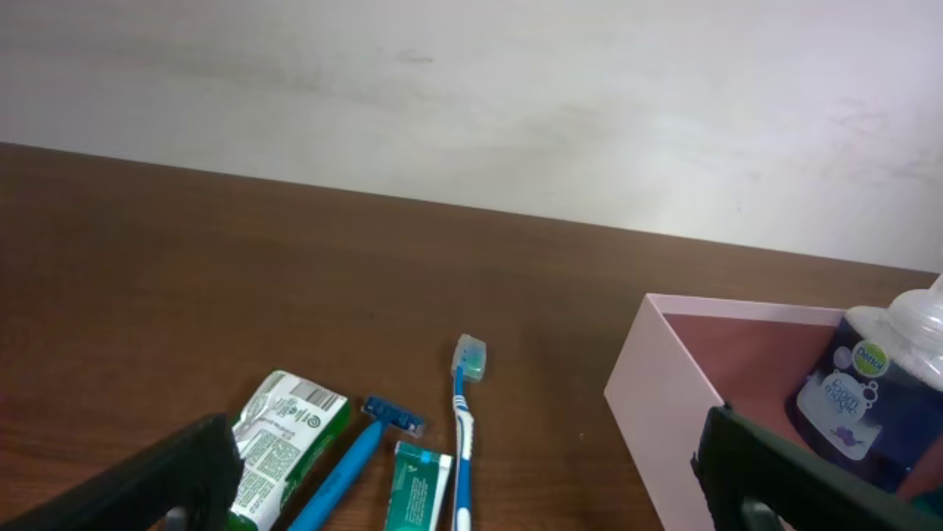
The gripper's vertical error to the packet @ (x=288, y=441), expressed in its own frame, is 0.117 m down.
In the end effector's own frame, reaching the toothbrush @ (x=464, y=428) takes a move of 0.005 m left, 0.151 m down and 0.154 m forward.
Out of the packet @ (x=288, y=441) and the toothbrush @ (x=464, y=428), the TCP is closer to the packet.
